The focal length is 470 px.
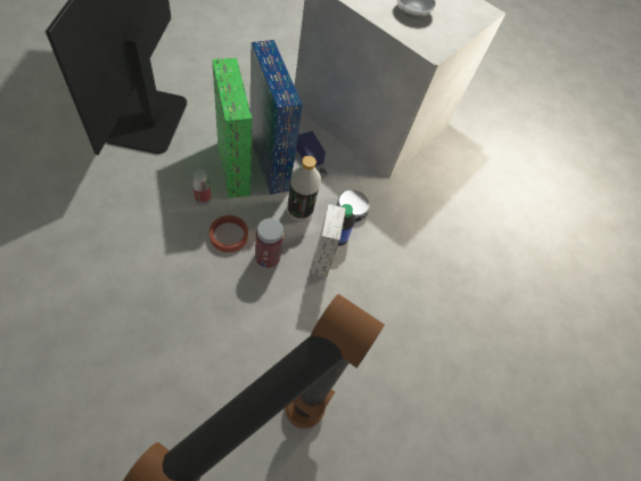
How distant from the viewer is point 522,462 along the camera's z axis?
99.5 centimetres

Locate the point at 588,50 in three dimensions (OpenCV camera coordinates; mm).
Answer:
(1002, -711, 1773)

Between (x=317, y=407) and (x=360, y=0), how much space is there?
0.876 metres

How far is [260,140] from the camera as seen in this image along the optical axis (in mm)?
1211

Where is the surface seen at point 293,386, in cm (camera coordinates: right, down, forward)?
(-3.2, 16.8, 54.8)

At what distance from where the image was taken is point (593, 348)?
1152 mm

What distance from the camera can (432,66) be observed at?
1.002 metres

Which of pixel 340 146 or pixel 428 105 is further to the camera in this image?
pixel 340 146

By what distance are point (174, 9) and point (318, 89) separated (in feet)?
2.115

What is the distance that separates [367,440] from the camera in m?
0.974

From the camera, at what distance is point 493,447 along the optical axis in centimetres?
100.2

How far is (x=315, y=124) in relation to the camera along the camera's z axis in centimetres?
139.1

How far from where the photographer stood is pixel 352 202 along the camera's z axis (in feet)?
4.022

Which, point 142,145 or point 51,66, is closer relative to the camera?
point 142,145

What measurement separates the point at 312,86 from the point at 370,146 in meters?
0.232

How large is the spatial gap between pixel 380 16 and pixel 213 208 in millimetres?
599
